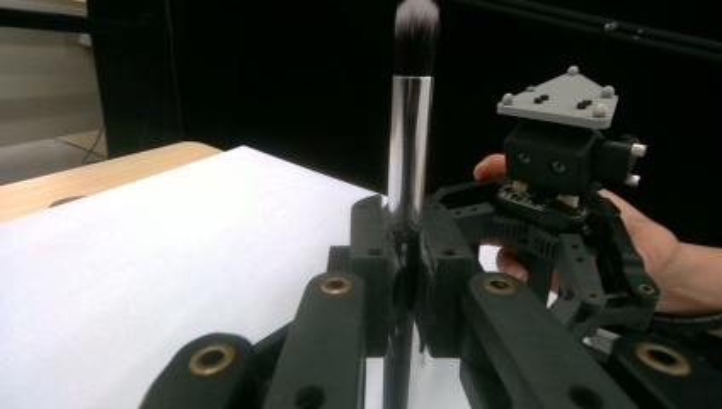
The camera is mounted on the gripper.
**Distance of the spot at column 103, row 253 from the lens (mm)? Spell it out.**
Three hundred one millimetres.

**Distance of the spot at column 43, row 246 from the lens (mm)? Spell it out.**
Two hundred ninety-two millimetres.

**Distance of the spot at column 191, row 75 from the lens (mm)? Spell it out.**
One thousand three hundred fifty-two millimetres.

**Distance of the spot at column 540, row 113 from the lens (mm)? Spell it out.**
Two hundred millimetres.

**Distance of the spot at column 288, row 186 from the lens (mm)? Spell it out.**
Four hundred ninety-two millimetres.

